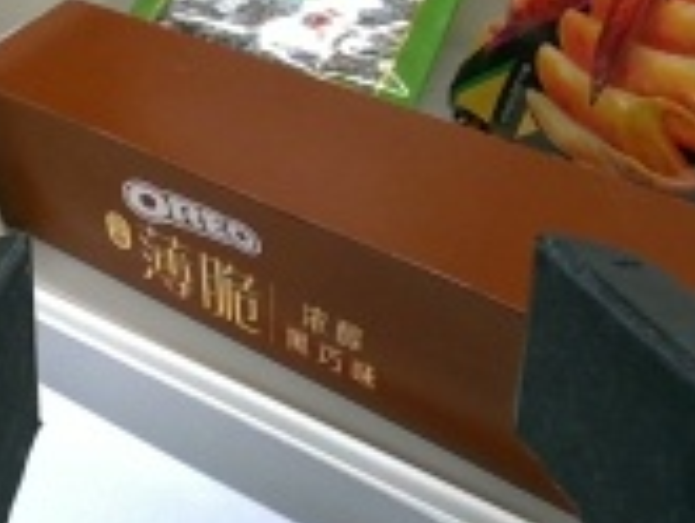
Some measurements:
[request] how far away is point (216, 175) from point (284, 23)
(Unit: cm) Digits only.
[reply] 10.0
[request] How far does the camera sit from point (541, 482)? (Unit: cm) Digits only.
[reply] 20.5
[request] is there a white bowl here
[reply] no
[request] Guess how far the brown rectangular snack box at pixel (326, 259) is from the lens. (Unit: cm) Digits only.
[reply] 19.5
